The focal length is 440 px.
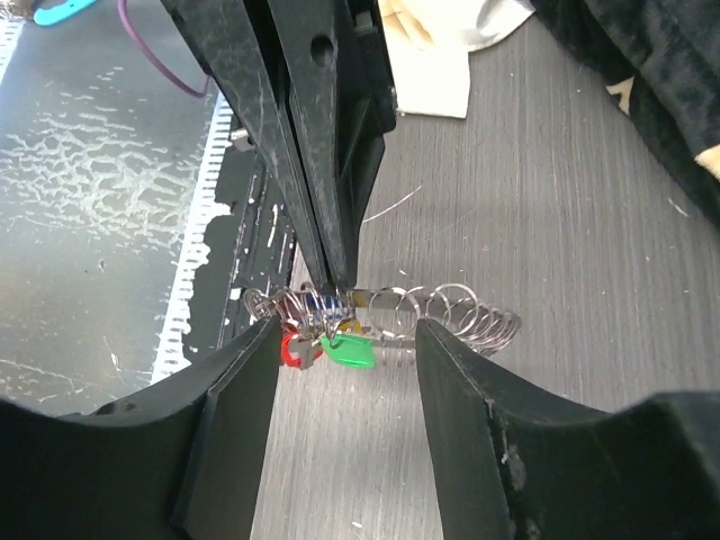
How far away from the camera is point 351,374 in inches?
16.74

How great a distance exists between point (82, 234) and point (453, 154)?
0.438 m

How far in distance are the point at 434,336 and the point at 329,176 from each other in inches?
2.59

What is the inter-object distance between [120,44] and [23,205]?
25.3cm

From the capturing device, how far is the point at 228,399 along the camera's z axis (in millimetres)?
90

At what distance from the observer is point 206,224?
0.495m

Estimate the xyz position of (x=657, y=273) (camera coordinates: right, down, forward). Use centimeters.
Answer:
(28.3, -0.1, 40.8)

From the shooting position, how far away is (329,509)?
0.394 m

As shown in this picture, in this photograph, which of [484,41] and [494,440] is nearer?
[494,440]

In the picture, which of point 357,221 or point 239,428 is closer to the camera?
point 239,428

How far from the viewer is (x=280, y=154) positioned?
15.2 cm

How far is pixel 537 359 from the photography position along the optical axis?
0.403 metres

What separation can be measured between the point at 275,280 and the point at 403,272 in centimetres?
13.4

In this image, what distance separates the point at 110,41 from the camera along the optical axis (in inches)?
23.81

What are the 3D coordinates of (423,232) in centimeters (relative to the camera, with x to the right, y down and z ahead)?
(7.2, -4.4, 45.6)

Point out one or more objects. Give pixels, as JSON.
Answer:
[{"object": "keyring", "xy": [461, 315]}]

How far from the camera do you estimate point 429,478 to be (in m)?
0.388

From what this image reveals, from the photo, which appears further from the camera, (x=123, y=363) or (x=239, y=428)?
(x=123, y=363)
